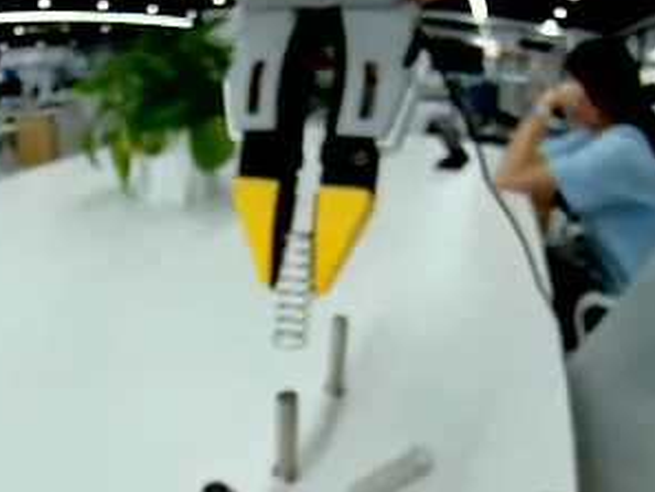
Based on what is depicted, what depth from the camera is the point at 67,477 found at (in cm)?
21.6

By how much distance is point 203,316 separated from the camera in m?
0.41

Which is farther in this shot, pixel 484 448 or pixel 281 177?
pixel 484 448

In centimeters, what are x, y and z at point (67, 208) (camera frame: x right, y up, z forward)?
(-44.3, 7.3, 71.4)

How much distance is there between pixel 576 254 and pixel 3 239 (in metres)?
1.21

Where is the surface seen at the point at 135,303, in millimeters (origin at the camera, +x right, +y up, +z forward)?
(-184, -53, 421)

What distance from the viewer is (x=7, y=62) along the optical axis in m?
4.47

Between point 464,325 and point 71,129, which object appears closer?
point 464,325

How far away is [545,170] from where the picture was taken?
3.054 feet

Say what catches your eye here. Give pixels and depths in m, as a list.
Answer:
- seated person (616, 159): 0.858 m

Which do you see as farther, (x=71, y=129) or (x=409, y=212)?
(x=71, y=129)

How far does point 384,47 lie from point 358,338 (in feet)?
0.85

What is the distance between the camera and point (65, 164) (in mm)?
1102

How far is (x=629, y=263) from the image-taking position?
2.947 feet

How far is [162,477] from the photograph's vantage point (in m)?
0.23

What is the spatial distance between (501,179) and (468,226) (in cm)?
33.8

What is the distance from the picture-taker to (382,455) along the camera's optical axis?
10.33 inches

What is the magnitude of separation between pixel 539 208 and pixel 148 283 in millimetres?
851
